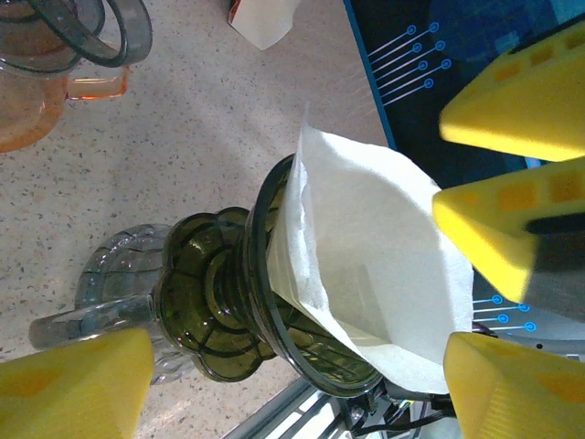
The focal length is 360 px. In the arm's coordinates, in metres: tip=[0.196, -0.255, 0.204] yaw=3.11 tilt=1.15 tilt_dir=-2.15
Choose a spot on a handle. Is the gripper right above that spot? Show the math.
Handle: pixel (84, 324)
Going straight down, the gripper lands at: (52, 361)
Gap right in the picture ~ -0.012 m, after correcting for the viewing angle (in raw pixels, the point is right of the landing spot)
Gap up in the picture ~ 0.016 m
Picture right, in the arm's axes = (cos(yaw), sin(yaw)) = (cos(3.11), sin(3.11)) = (-1.000, 0.032)
Picture up, in the arm's axes = (-sin(yaw), cos(yaw)) = (-0.032, -1.000)
Move = gap right * picture right + gap up * picture up = -0.012 * (-1.000, 0.032) + 0.016 * (-0.032, -1.000) = (0.011, -0.016) m
Goal = tip + move = (0.196, -0.255) + (0.011, -0.016) = (0.207, -0.271) m
Distance to move = sqrt(0.011**2 + (-0.016)**2) = 0.019 m
Lined up (within 0.02 m)? 0.019 < 0.02, so yes
